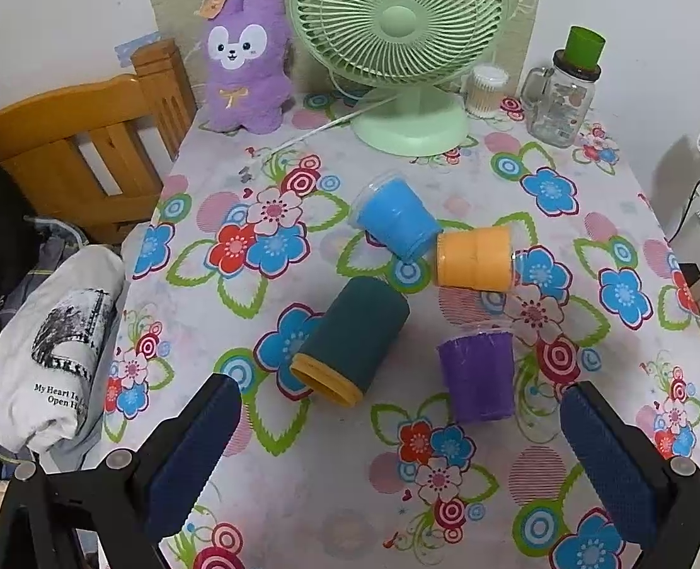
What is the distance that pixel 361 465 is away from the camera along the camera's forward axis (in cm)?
31.9

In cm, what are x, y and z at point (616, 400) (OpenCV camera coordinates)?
(27.3, 12.6, 32.1)

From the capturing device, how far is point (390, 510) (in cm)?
29.7

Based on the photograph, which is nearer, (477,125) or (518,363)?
(518,363)

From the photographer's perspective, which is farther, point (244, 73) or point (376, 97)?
point (376, 97)

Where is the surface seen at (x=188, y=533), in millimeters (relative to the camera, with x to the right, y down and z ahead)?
(-159, 233, 287)

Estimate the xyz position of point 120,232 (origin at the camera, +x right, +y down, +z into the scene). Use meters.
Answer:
(-0.574, -0.118, 0.831)

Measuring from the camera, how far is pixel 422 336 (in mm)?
378

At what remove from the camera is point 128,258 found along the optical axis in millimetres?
674

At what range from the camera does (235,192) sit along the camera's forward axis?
0.491 meters

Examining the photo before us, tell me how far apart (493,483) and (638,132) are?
2.578ft

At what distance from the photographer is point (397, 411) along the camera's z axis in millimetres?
343

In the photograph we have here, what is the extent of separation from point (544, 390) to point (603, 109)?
606 millimetres

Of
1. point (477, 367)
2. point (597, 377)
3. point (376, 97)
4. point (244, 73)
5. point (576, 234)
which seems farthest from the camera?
point (376, 97)

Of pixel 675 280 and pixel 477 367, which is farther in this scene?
pixel 675 280

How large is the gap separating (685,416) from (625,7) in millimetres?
635

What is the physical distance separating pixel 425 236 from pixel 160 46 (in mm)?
499

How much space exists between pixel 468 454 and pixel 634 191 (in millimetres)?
471

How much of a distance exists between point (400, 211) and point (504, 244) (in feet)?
0.361

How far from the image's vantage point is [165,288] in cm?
42.2

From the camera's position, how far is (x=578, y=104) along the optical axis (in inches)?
17.31

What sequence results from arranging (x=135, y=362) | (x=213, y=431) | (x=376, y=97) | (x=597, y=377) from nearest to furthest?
(x=213, y=431) < (x=597, y=377) < (x=135, y=362) < (x=376, y=97)

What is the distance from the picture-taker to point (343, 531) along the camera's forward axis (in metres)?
0.290
